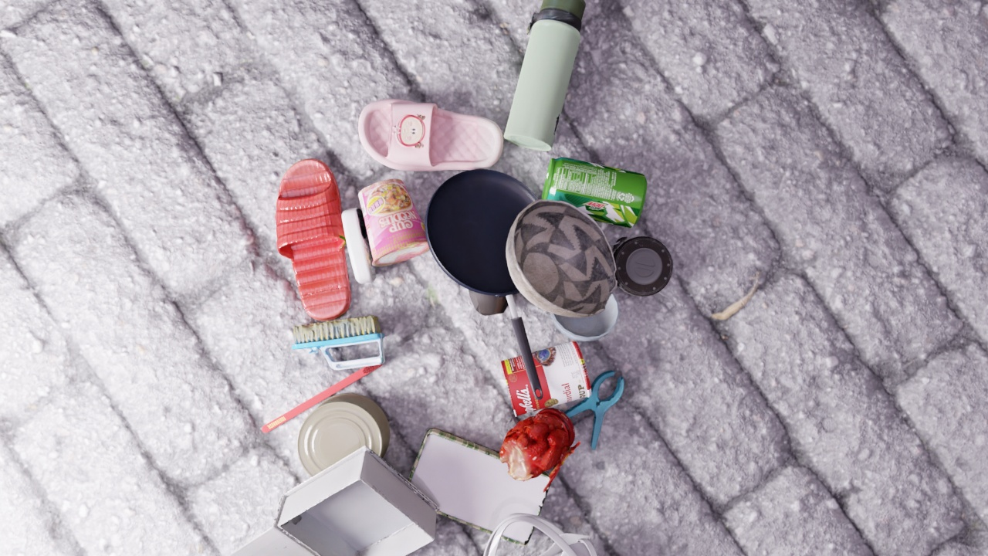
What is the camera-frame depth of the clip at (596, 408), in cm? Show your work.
Opposite edges: (624, 378), (591, 447)
Actual size across the view: about 11.7 cm
Size in pixels = sqrt((624 - 591)^2 + (447 - 378)^2) = 76 px
Focal length: about 710 px
Depth = focal length * actual size / size in pixels = 710 * 11.7 / 76 = 109.3 cm
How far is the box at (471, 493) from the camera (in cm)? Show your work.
Opposite edges: (413, 463), (540, 512)
Actual size across the view: about 20.5 cm
Size in pixels = sqrt((540 - 413)^2 + (512 - 463)^2) = 136 px
Depth = focal length * actual size / size in pixels = 710 * 20.5 / 136 = 107.0 cm
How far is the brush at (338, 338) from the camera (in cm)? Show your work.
Opposite edges: (292, 346), (383, 336)
Actual size across the view: about 13.8 cm
Size in pixels = sqrt((383 - 292)^2 + (346 - 336)^2) = 92 px
Depth = focal length * actual size / size in pixels = 710 * 13.8 / 92 = 106.5 cm
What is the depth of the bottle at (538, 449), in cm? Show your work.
Opposite edges: (560, 411), (514, 479)
Actual size across the view: about 12.0 cm
Size in pixels = sqrt((560 - 514)^2 + (479 - 411)^2) = 82 px
Depth = focal length * actual size / size in pixels = 710 * 12.0 / 82 = 103.9 cm
